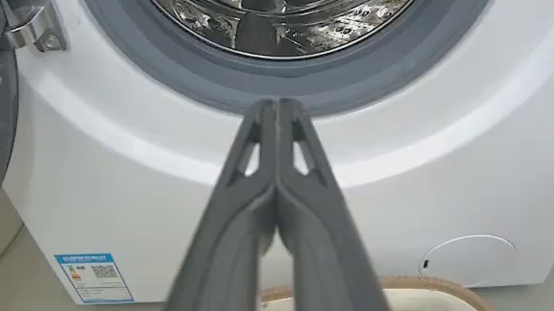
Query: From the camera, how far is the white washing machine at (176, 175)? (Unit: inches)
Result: ~19 inches.
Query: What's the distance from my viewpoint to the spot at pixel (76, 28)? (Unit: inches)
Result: ~15 inches.
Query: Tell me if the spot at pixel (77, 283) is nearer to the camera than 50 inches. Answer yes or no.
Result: Yes.
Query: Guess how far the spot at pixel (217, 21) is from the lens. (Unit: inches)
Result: ~19 inches.
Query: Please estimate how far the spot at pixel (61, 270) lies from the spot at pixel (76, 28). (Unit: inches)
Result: ~13 inches.
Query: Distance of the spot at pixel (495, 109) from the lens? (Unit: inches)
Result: ~17 inches.
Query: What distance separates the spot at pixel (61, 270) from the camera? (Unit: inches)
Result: ~23 inches.
